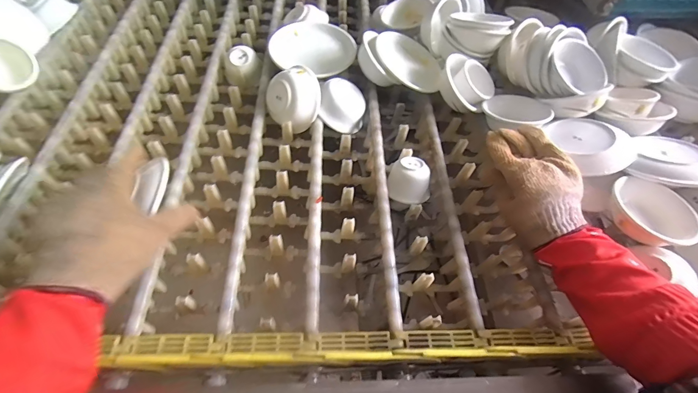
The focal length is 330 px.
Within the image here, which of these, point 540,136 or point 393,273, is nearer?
point 393,273

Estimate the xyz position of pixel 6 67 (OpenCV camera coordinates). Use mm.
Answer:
(-507, -191, 491)

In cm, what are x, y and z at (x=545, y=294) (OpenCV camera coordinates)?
(25.5, 12.7, 43.0)

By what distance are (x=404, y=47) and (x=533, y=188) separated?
1.255 feet

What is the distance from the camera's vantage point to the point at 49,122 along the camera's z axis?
0.580m

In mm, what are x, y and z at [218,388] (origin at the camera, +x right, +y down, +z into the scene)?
(-138, 203, 350)

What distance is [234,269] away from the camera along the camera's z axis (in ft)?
1.404

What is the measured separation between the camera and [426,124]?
597 millimetres

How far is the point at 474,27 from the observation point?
23.17 inches

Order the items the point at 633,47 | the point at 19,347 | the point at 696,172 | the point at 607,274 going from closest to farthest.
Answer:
the point at 19,347 → the point at 607,274 → the point at 696,172 → the point at 633,47

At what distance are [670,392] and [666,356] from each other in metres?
0.030

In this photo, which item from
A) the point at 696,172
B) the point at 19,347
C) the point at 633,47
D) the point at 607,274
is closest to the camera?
the point at 19,347

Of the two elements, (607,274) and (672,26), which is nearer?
(607,274)

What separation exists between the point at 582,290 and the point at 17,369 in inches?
20.60

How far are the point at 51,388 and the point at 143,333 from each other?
16.5cm

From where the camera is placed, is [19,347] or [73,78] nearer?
[19,347]

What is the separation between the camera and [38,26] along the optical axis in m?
0.621

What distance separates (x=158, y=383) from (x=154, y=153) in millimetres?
343

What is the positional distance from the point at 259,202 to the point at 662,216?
597 millimetres

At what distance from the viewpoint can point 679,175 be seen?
18.15 inches

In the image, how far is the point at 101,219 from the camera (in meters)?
0.304

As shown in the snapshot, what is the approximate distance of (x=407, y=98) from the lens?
2.251 feet

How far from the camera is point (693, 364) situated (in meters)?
0.286
